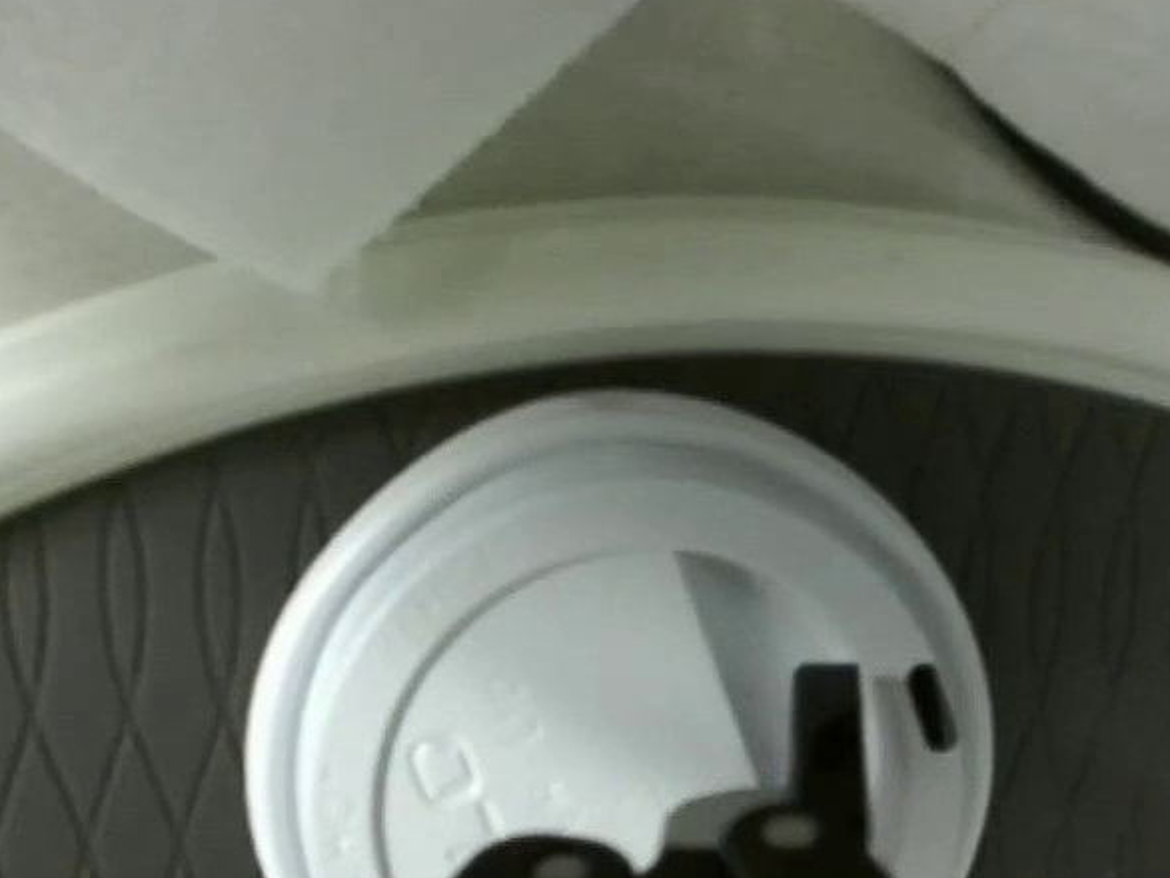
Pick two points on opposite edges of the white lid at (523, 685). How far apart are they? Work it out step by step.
True span ~ 8.4 cm
Edges: (249, 723), (969, 625)
Span in the image = sqrt((969 - 249)**2 + (723 - 625)**2) = 727 px
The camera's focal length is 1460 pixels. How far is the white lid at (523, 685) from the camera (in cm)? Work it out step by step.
Distance from the camera = focal length * true span / span in the image = 1460 * 8.4 / 727 = 16.9 cm
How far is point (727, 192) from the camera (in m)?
0.189
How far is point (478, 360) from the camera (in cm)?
16.8
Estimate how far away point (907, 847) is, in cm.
17.7
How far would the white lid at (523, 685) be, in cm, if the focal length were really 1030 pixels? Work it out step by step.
Distance from the camera = focal length * true span / span in the image = 1030 * 8.4 / 727 = 11.9 cm
